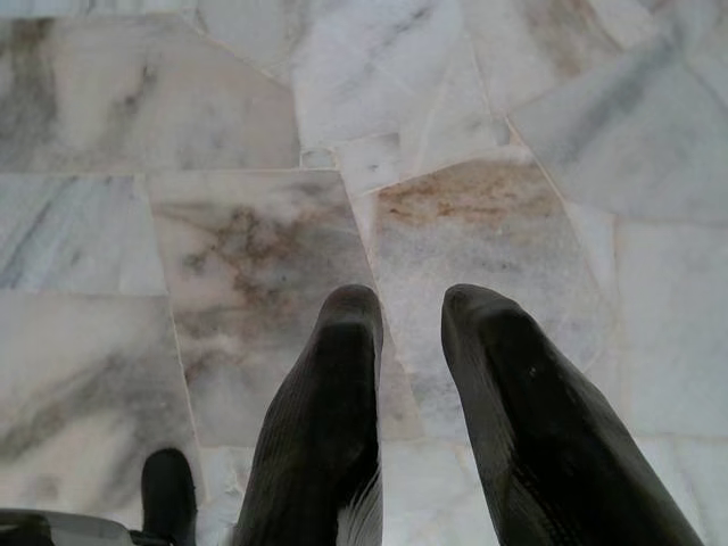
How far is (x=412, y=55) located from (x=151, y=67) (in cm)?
48.0

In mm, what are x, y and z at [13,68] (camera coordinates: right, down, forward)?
(-662, -387, 863)

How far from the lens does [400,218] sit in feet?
2.425

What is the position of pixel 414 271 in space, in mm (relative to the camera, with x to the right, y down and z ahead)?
(80, -2, 719)

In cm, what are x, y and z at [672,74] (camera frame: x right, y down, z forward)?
(55.4, -35.6, 81.5)

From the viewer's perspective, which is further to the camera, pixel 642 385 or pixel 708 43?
pixel 708 43

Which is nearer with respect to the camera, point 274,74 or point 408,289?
point 408,289

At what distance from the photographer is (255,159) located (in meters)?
0.774

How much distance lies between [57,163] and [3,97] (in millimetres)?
192

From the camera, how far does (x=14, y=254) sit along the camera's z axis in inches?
29.75

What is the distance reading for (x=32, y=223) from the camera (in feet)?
2.524

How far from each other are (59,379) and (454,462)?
607 millimetres

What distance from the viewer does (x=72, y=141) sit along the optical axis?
81.4 centimetres

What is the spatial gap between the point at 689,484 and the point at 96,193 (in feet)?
3.330

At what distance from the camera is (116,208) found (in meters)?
0.766

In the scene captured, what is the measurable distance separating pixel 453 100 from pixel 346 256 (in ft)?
1.087

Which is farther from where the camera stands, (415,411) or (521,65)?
(521,65)

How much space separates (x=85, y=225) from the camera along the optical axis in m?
0.761

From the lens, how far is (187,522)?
2.038 ft

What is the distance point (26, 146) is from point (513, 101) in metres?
0.865

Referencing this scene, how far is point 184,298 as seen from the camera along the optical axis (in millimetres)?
722
